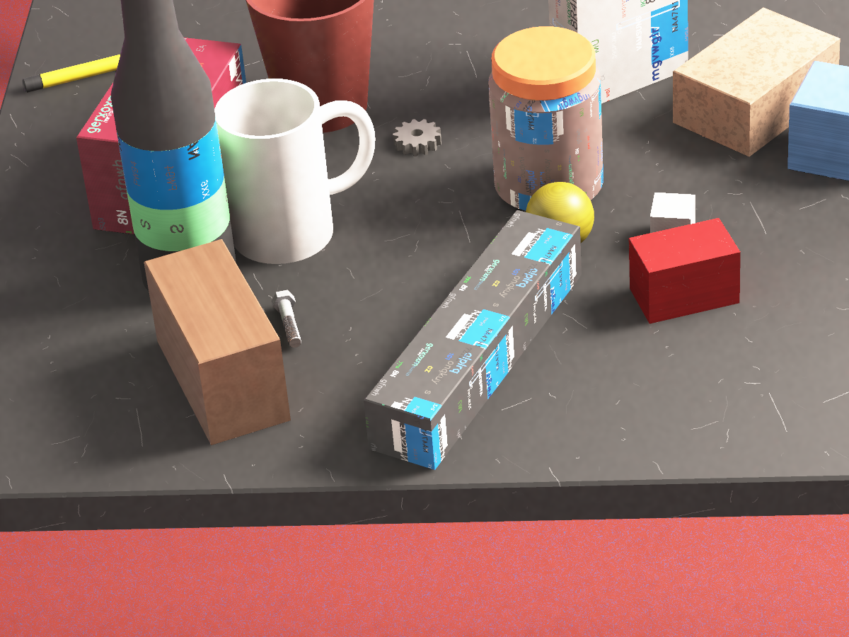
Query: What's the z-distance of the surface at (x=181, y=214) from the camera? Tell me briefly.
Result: 5.1 feet from the camera.
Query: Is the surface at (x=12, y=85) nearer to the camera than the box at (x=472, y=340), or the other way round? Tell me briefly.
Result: I'd say the box at (x=472, y=340).
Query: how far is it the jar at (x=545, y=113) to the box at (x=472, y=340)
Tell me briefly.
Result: Somewhere around 0.6 feet.
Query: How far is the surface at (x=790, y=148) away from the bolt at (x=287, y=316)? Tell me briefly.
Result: Roughly 1.1 feet in a straight line.
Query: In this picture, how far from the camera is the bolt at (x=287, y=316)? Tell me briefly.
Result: It's 5.1 feet away.
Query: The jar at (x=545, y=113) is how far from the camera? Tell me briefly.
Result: It's roughly 5.2 feet from the lens.
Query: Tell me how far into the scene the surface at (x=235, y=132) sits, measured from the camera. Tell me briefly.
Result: Depth: 5.1 feet.
